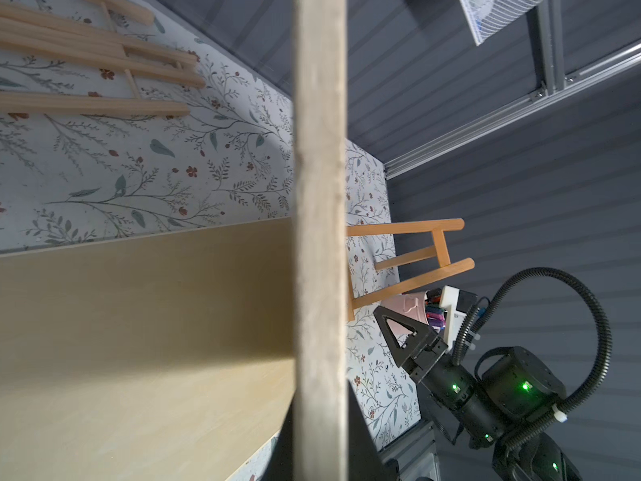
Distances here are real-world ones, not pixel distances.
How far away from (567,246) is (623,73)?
1.185 feet

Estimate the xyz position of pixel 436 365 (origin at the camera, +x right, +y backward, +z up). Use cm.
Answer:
(15.7, -36.3, -15.8)

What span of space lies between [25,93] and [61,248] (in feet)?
0.48

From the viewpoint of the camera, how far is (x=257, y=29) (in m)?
0.49

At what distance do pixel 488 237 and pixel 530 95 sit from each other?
0.34 m

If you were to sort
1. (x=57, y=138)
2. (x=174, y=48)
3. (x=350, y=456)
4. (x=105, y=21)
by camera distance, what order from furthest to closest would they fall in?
(x=174, y=48)
(x=105, y=21)
(x=57, y=138)
(x=350, y=456)

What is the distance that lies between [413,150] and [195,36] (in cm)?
65.1

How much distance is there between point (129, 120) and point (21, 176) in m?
0.13

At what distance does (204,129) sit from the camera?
0.42 m

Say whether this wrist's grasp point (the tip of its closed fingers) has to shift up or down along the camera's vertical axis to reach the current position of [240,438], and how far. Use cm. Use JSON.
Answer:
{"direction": "down", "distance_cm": 19.3}

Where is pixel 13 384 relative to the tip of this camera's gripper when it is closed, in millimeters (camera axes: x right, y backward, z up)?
(-261, -134, -64)

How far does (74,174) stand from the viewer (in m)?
0.29

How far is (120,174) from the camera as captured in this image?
1.065ft

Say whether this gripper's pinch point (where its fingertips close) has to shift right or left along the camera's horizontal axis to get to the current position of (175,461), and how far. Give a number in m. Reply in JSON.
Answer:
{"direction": "left", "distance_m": 0.162}

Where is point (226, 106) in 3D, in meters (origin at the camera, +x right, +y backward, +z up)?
(-0.162, -0.464, 0.215)

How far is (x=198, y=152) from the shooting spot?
0.41 metres

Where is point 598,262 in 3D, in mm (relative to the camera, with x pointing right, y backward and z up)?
(579, -557, -43)

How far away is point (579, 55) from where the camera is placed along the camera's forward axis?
1.860ft

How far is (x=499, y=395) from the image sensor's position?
322 millimetres

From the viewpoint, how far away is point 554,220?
2.016 feet

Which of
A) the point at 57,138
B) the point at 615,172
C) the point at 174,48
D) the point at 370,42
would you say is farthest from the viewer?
the point at 615,172

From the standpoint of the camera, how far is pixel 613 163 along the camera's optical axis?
1.841 feet

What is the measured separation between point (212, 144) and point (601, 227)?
2.563 ft

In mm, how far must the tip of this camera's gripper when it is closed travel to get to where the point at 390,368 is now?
628

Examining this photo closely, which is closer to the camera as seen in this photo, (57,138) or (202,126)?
(57,138)

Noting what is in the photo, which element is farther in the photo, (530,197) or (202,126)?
(530,197)
